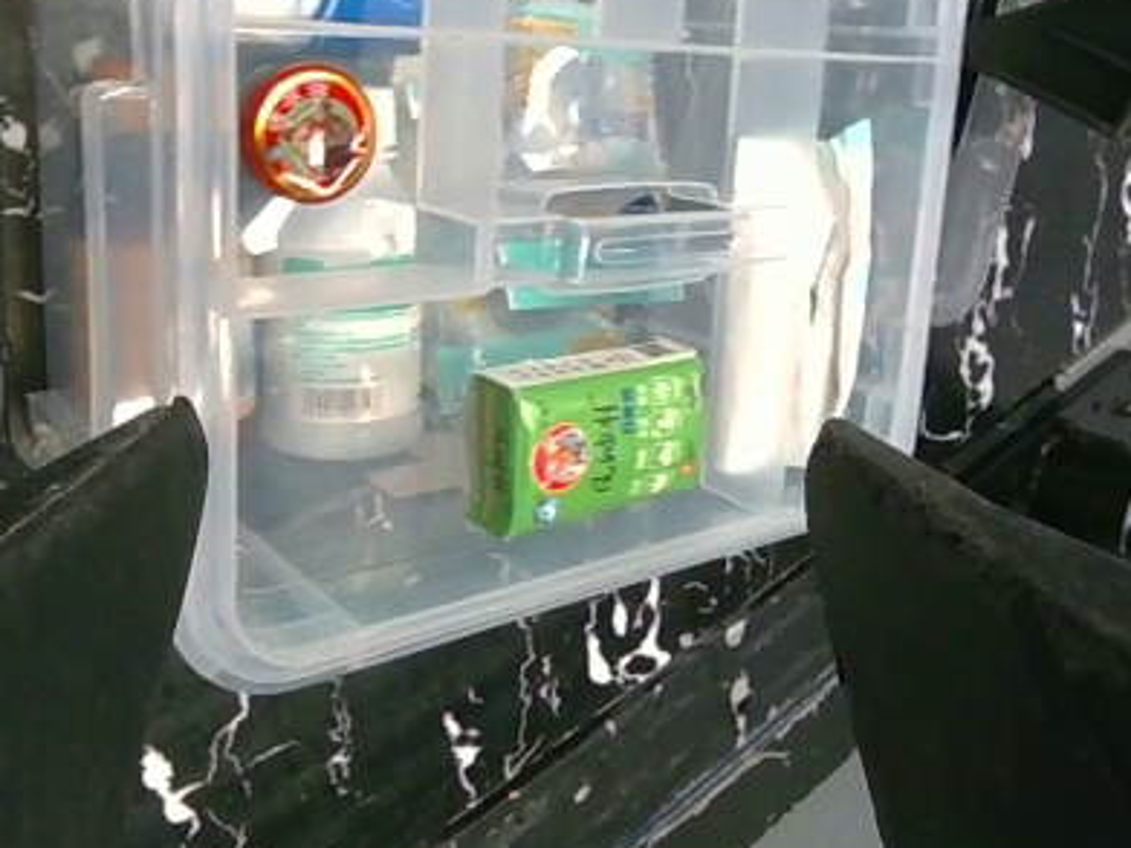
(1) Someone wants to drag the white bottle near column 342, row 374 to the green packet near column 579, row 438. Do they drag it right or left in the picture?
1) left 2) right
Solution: 2) right
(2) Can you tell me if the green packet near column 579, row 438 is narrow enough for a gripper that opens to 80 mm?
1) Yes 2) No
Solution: 1) Yes
